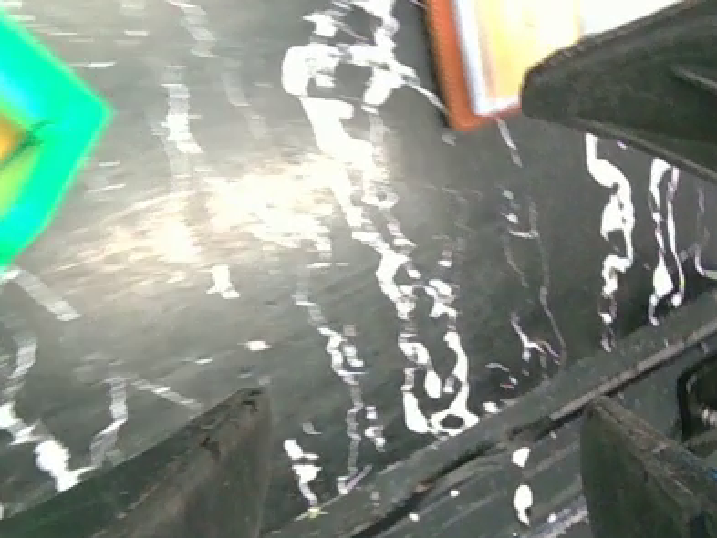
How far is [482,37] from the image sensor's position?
14.34 inches

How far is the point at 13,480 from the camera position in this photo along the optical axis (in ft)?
1.103

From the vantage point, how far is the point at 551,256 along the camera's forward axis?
42.8 cm

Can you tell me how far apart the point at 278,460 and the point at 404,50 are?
20.3 centimetres

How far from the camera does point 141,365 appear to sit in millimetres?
347

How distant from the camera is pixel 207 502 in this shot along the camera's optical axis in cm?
11.1

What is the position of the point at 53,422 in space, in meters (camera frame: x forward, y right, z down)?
(0.337, -0.126, 0.064)

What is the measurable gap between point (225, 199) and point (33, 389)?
110mm

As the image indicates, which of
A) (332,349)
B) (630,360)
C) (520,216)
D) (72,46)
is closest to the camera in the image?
(72,46)

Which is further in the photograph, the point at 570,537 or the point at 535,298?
the point at 570,537

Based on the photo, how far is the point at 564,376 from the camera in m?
0.453

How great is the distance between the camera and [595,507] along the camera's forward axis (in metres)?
0.131

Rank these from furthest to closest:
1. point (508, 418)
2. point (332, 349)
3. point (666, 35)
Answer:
point (508, 418), point (332, 349), point (666, 35)

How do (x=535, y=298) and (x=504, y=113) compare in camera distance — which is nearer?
(x=504, y=113)

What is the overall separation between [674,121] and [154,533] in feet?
0.494

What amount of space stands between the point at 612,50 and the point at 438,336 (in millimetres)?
249

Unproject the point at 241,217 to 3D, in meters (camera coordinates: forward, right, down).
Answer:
(0.350, -0.049, -0.022)

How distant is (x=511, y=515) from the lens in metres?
0.464

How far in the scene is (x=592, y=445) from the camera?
13.4 centimetres

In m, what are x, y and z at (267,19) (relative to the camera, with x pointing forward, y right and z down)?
(0.335, -0.036, -0.102)

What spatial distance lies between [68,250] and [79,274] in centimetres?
1.1

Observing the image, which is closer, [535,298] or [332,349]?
[332,349]

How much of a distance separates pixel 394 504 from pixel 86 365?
0.182 metres
